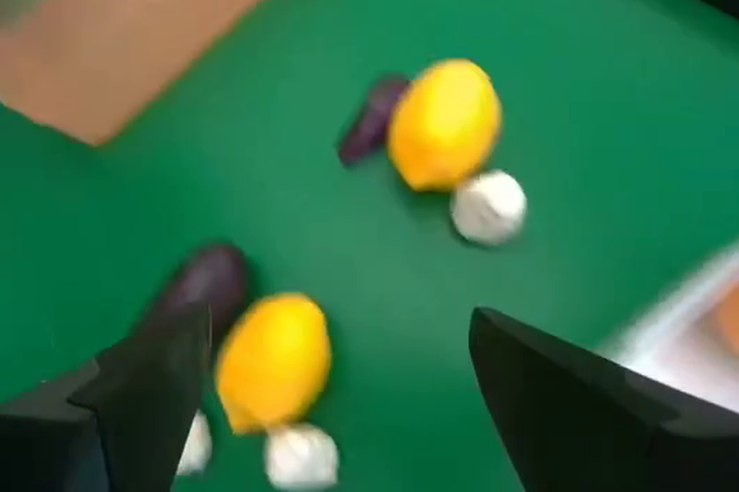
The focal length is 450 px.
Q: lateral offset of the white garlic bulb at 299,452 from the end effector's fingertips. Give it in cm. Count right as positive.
-1.3
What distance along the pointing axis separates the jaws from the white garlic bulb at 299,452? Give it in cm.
6.1
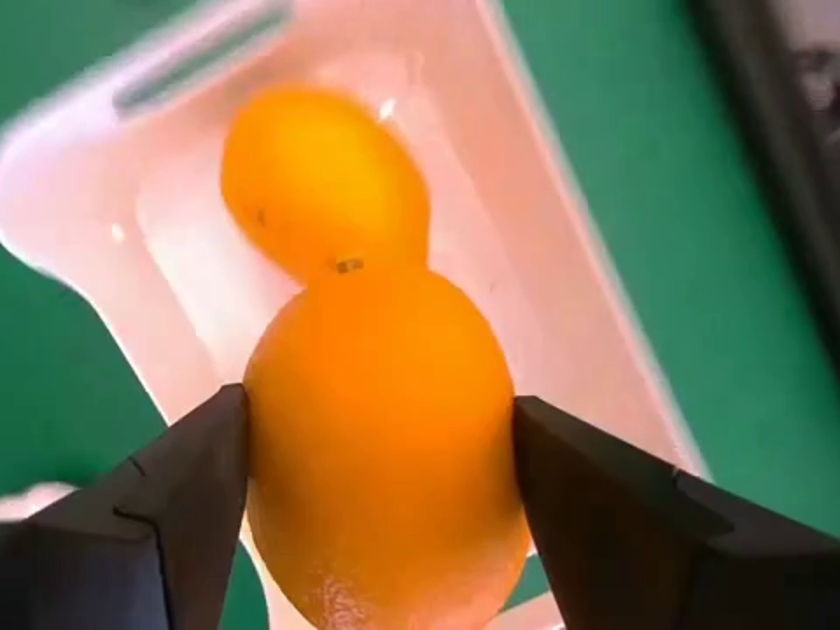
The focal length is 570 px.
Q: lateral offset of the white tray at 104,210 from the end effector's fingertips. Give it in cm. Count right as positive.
-9.9
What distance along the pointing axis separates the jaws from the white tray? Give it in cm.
11.7
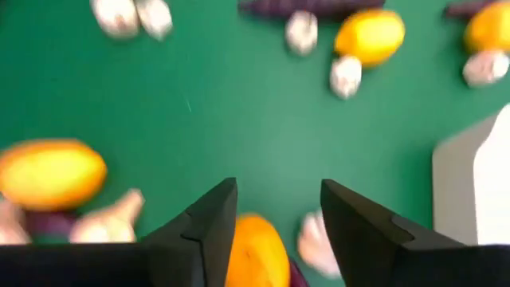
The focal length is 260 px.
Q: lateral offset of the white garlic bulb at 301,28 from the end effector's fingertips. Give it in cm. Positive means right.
+3.6
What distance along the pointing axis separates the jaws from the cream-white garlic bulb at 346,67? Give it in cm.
16.9
